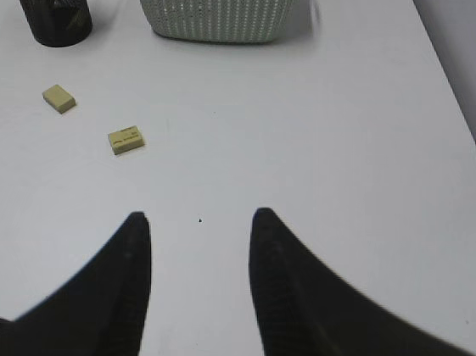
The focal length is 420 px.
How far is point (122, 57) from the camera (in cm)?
51.3
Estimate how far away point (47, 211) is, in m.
0.382
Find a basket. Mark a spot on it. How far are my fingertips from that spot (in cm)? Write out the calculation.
Where the fingertips would meet: at (202, 244), depth ≈ 12.1 cm
Basket: at (219, 3), depth ≈ 47.3 cm
Forward = object depth - fingertip depth = 47.3 - 12.1 = 35.2 cm
Right of the fingertips ≈ 1.6 cm
Down from the fingertips ≈ -19.9 cm
Distance = √(forward² + right² + down²) = √(35.2² + 1.6² + (-19.9)²) = 40.5 cm
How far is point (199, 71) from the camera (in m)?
0.496
